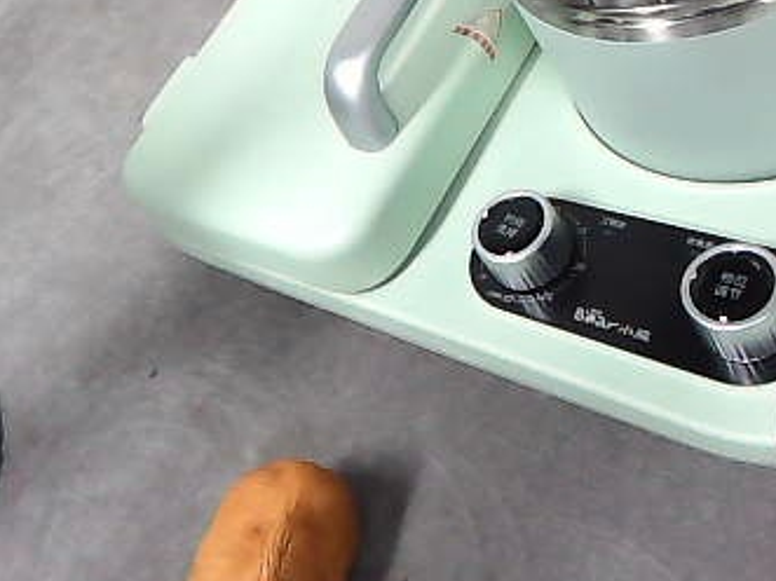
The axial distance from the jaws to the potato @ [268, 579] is 20 cm.
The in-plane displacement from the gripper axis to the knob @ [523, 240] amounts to 5 cm right and 9 cm down.
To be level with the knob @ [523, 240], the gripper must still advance 24 cm.
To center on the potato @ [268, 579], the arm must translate left.
